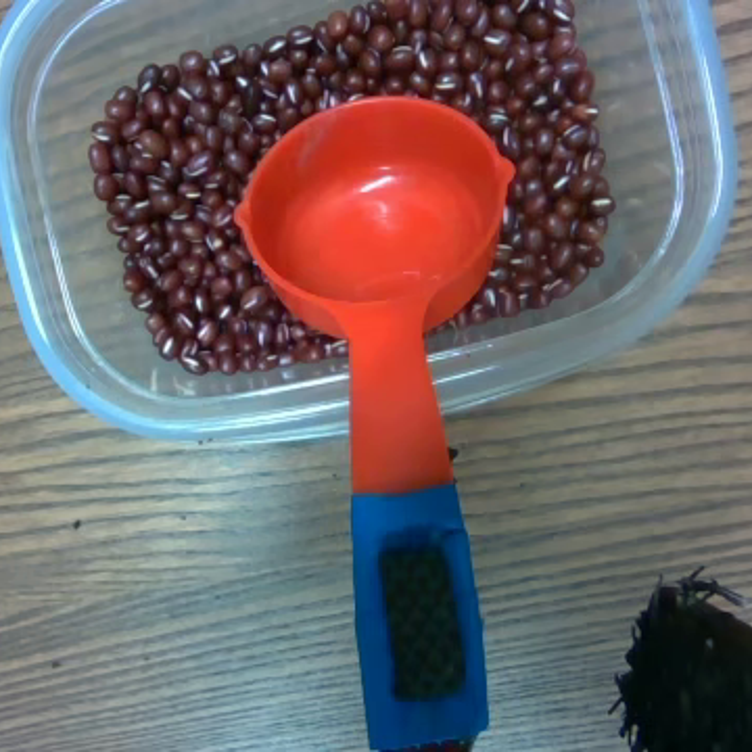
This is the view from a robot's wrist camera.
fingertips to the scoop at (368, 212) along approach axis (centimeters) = 11.5
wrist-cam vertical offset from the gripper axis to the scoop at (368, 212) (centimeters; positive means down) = -3.4
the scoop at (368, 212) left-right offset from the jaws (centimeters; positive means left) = -1.4
